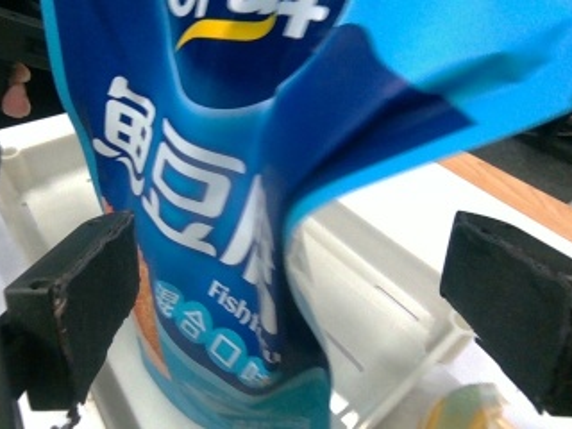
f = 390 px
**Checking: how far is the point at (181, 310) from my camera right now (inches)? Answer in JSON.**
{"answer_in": 5.4}

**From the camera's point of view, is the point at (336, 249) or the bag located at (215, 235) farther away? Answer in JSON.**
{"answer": "point at (336, 249)"}

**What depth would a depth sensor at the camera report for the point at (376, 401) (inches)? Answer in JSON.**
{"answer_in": 8.7}

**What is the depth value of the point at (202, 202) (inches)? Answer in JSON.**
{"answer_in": 4.7}

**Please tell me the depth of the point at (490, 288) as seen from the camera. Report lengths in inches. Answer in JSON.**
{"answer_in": 3.4}

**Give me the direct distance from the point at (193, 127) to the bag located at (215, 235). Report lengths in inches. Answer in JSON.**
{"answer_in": 1.3}

